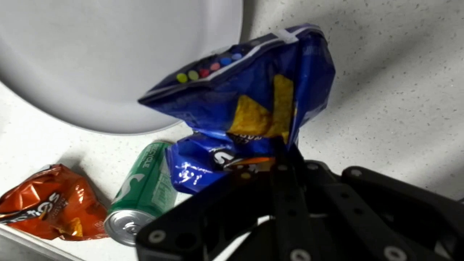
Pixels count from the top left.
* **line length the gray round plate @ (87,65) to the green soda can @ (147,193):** 143 millimeters
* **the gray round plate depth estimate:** 267 millimeters
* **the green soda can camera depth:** 244 millimeters
